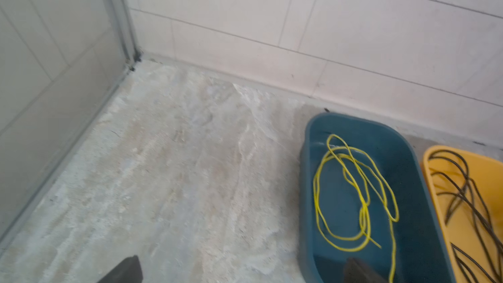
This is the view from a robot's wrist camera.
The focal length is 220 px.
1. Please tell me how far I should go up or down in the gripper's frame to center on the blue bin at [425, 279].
0.169 m down
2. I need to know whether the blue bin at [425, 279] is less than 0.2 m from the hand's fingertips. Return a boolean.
False
